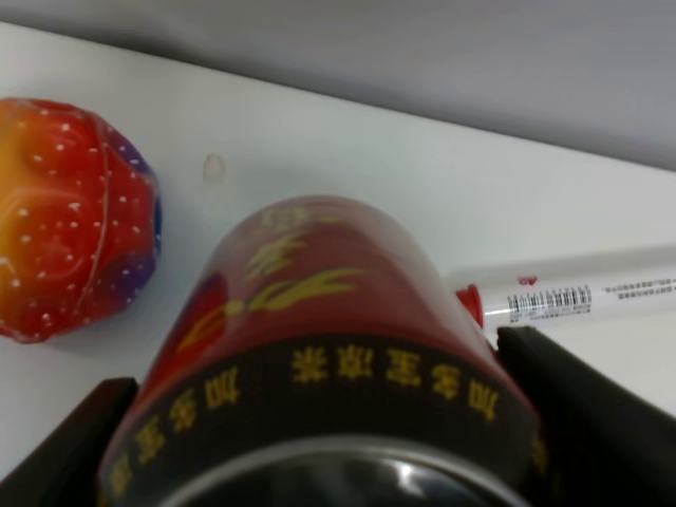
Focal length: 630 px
Depth-wise, the point at <530, 146> or the point at <458, 40>: which comes first? point at <458, 40>
Can you tell how far the point at <93, 334> is from the camera? [centimetres] Digits only. 22.2
The point at <64, 211> or the point at <576, 237>, farther from camera? point at <576, 237>
